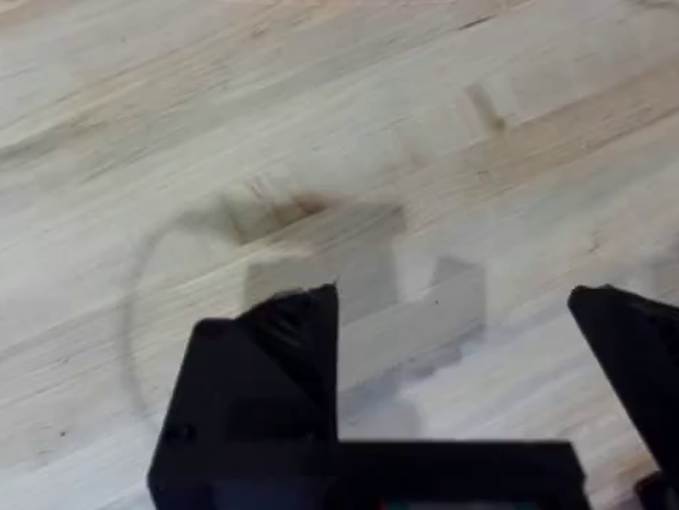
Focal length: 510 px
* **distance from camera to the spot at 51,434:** 38.7cm
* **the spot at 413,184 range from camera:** 41.9cm
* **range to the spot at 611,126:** 43.8cm
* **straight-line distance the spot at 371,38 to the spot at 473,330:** 25.0cm
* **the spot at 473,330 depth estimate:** 42.4cm
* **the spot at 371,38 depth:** 41.6cm
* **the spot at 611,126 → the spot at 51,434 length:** 51.3cm
